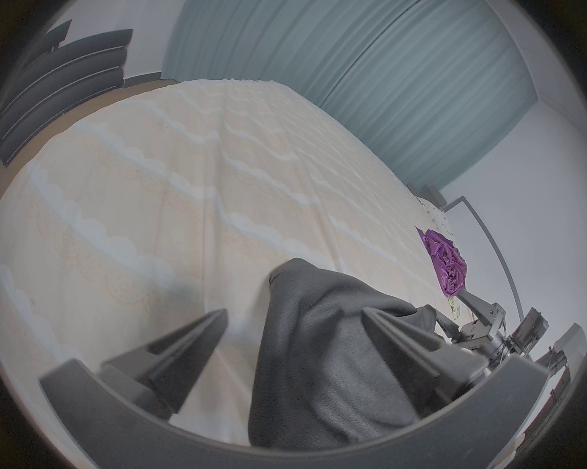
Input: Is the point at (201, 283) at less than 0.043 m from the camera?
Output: nope
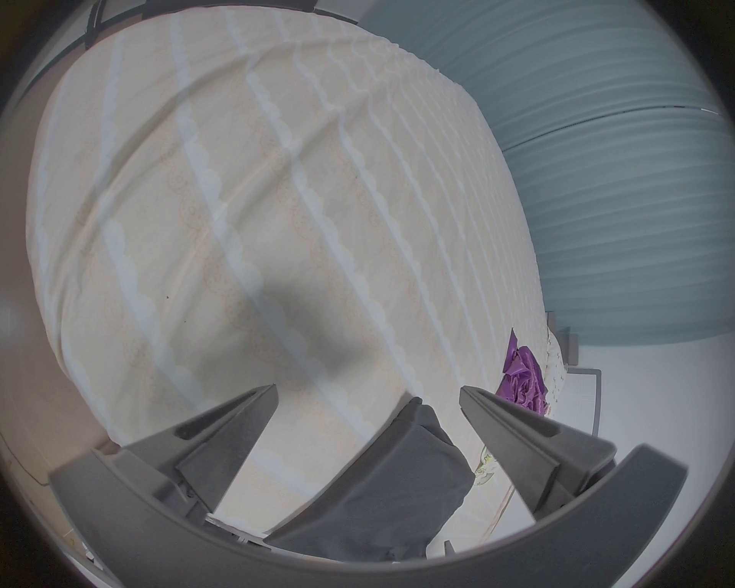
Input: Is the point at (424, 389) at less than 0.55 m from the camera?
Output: yep
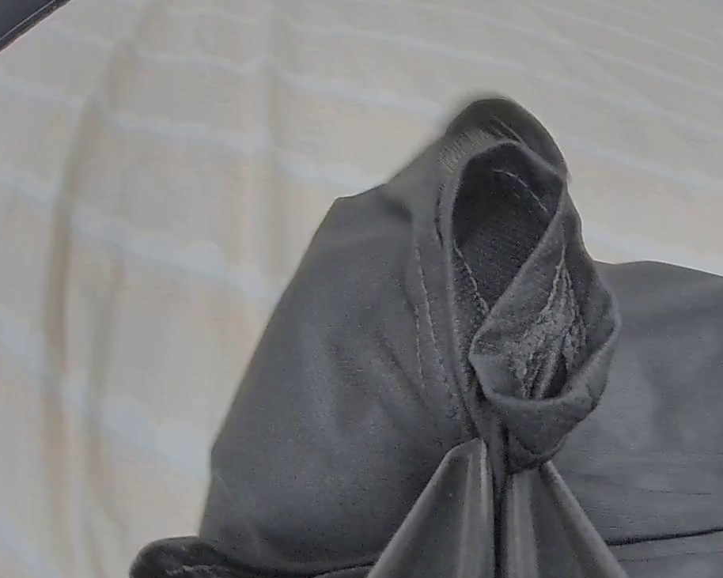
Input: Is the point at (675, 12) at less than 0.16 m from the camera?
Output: nope
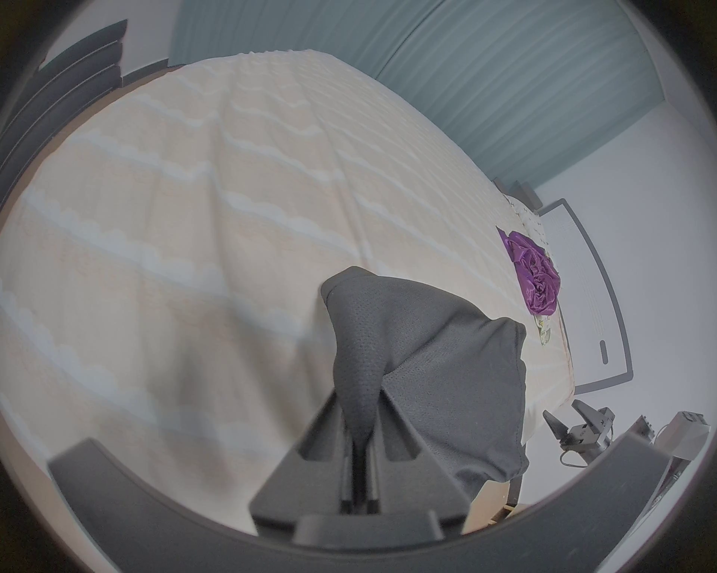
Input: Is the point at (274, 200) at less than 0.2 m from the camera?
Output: yep
